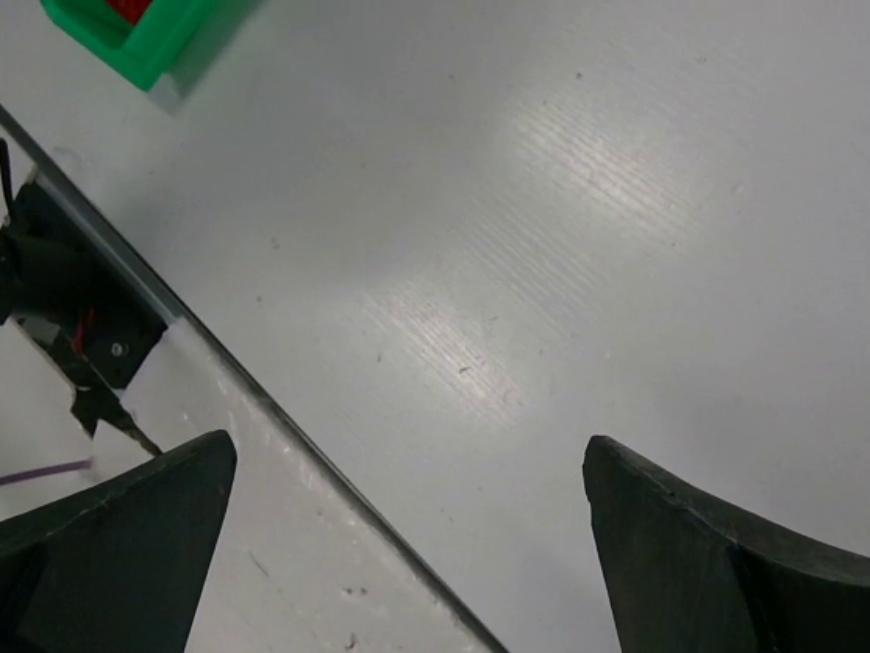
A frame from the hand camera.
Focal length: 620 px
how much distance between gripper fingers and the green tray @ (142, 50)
412 mm in a straight line.

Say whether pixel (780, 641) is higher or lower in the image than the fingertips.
Pixel (780, 641) is lower in the image.

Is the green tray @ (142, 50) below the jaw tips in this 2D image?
No.

